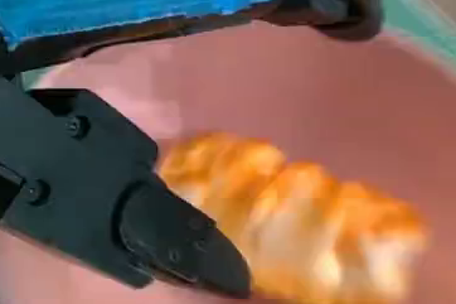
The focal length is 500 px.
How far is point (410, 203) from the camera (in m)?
0.24
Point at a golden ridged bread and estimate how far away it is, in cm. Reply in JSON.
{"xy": [329, 246], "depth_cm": 18.5}
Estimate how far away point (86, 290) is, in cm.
15.4
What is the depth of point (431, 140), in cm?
23.5
